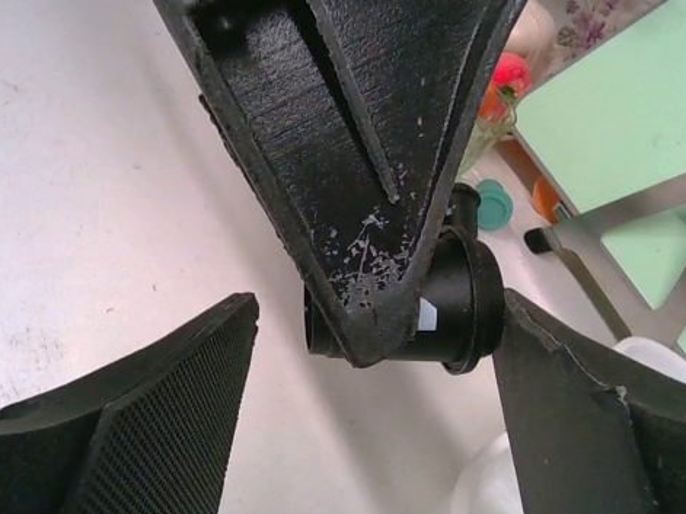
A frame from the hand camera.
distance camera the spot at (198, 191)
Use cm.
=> 34.6 cm.
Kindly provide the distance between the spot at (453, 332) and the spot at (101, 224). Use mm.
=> 228 mm.
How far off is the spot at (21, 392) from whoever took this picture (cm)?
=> 23.3 cm.
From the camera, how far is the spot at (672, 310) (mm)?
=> 383 mm.
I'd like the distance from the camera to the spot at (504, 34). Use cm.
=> 10.6 cm.
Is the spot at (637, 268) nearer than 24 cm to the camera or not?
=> No.
